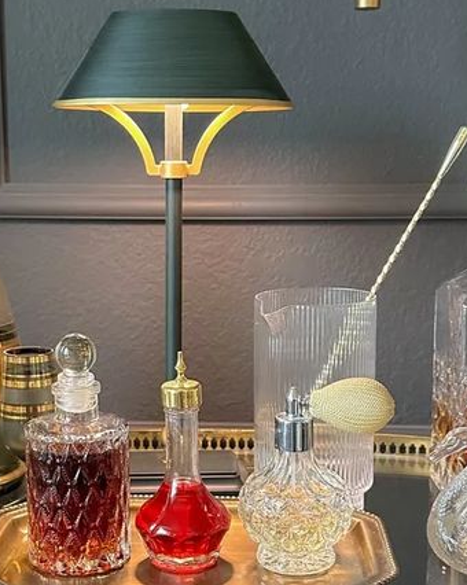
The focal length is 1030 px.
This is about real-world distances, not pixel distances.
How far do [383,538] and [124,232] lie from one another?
1.32ft

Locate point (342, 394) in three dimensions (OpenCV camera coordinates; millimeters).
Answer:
(72, 68, 680)

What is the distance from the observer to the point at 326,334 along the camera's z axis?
76 cm

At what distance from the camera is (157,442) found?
2.94 feet

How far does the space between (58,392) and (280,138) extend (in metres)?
0.41

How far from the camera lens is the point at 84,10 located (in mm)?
938

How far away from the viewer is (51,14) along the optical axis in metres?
0.94

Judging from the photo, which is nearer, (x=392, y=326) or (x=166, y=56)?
(x=166, y=56)

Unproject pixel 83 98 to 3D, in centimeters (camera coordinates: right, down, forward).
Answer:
(-10, -13, 72)

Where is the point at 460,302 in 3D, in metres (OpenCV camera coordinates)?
(0.17, 0.01, 0.79)

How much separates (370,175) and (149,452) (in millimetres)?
326

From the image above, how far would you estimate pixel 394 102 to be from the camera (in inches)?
37.5

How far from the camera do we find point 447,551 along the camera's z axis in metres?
0.67

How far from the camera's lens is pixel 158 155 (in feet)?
3.13

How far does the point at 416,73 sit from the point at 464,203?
123mm

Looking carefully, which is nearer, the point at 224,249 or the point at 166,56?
the point at 166,56

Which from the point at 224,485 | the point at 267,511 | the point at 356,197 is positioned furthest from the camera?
the point at 356,197

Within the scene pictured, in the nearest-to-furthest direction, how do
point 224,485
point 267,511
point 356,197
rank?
point 267,511
point 224,485
point 356,197

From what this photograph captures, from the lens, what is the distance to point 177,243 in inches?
30.7

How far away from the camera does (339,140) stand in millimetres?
957

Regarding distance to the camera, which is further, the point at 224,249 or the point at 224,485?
the point at 224,249

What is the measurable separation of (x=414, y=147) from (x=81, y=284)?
33 centimetres

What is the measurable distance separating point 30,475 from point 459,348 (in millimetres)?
341
